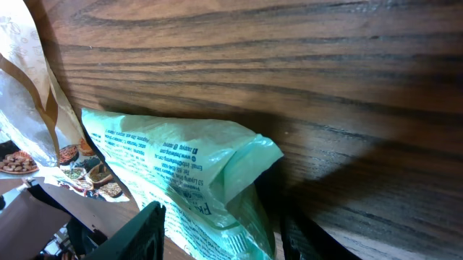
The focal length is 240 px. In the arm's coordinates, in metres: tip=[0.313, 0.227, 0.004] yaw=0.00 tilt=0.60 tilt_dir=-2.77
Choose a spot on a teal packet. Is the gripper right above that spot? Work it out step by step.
Teal packet: at (187, 162)
Going straight down, the gripper lands at: (228, 215)
Gap right in the picture ~ -0.014 m
Gap up in the picture ~ 0.026 m
Picture right, in the arm's axes = (cos(yaw), sin(yaw)) = (cos(0.00), sin(0.00)) = (1.000, 0.000)
Picture up, in the arm's axes = (-sin(yaw), cos(yaw)) = (0.000, 1.000)
Move = gap right * picture right + gap up * picture up = -0.014 * (1.000, 0.000) + 0.026 * (0.000, 1.000) = (-0.014, 0.026) m
Goal = tip + move = (0.313, 0.227) + (-0.014, 0.026) = (0.299, 0.253) m
Distance to move = sqrt((-0.014)**2 + 0.026**2) = 0.030 m
Lined up (within 0.02 m)? 0.030 >= 0.02, so no
